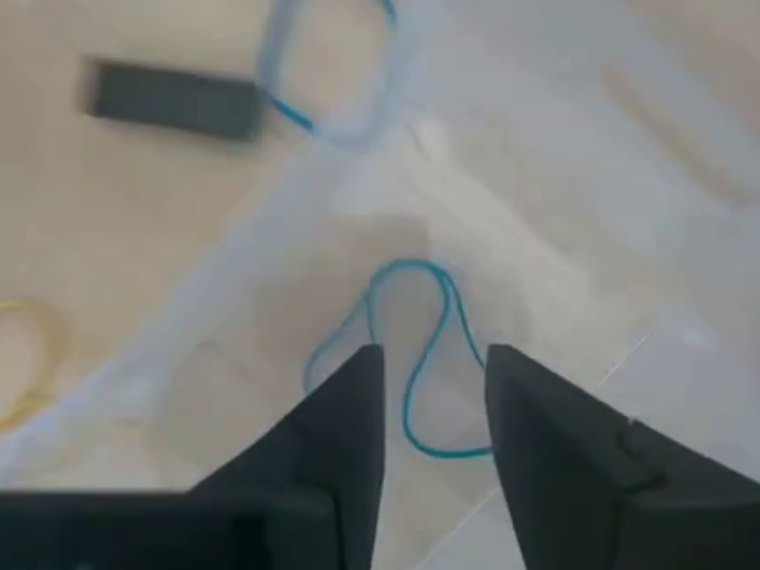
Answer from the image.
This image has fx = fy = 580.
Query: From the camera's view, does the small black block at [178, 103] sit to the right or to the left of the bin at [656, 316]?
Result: left
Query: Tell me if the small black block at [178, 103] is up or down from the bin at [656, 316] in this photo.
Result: up
